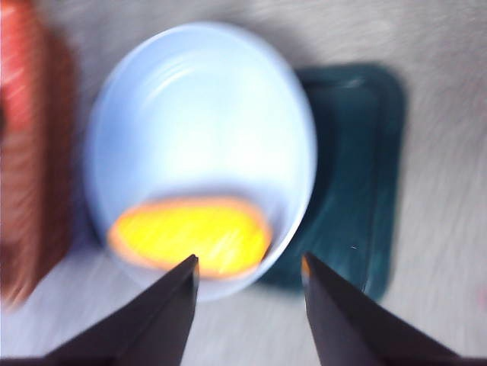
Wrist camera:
* **the corn near (191, 237) horizontal side vs hand:** left
* **forward distance from the jaw tips along the tool axis to the corn near (191, 237):** 9.4 centimetres
